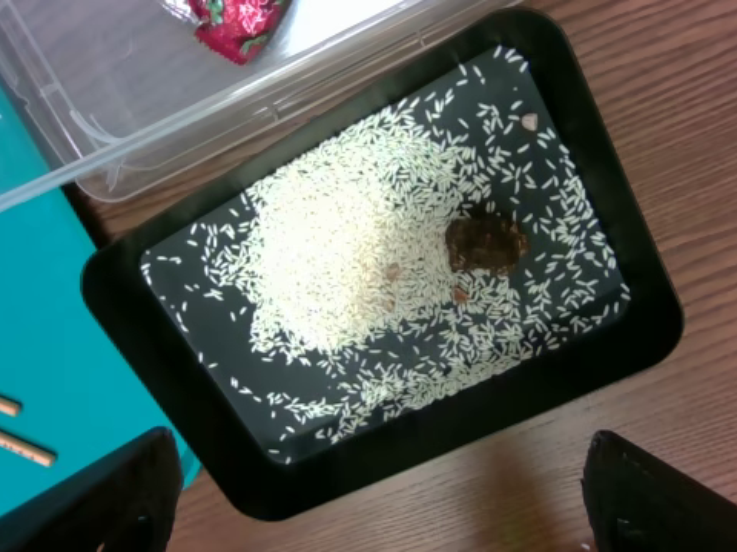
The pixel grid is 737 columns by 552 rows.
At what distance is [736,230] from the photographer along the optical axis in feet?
0.866

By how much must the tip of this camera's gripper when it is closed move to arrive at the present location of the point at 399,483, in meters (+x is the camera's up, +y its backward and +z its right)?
(-0.103, -0.235, 0.019)

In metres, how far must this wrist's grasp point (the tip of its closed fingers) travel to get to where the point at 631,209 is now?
0.194

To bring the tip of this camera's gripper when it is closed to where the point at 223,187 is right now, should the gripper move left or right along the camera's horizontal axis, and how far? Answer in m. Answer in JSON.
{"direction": "left", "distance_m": 0.080}

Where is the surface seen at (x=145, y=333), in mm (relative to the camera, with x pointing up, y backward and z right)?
(-34, -294, -131)

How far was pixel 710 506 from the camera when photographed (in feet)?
0.207

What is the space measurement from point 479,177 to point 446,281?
0.061m

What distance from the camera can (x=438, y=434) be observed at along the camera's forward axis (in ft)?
0.962

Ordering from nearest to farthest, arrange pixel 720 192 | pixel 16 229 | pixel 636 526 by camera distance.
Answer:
pixel 636 526, pixel 720 192, pixel 16 229

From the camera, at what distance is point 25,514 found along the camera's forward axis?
2.48 inches

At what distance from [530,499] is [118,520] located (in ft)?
1.007

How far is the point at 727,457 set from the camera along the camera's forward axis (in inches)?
11.91

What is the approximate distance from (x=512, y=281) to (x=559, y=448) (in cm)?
11.7

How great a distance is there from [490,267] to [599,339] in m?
0.083

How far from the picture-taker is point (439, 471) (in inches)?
12.75

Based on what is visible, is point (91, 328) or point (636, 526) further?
point (91, 328)

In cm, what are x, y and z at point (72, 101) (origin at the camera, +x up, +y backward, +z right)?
(9.6, -27.5, -16.3)

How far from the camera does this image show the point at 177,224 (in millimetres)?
285

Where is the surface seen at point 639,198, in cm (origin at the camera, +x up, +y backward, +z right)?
(4.2, -26.4, 14.6)

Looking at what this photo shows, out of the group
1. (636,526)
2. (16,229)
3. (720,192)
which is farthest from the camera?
(16,229)

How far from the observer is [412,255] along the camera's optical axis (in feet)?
0.923

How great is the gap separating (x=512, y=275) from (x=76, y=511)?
0.812 ft

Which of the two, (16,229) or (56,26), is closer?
(56,26)

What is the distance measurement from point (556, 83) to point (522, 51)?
0.024 meters

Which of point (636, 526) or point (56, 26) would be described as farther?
point (56, 26)

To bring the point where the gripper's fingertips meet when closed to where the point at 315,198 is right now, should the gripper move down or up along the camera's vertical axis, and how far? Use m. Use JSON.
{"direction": "up", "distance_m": 0.077}

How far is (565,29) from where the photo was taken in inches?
9.63
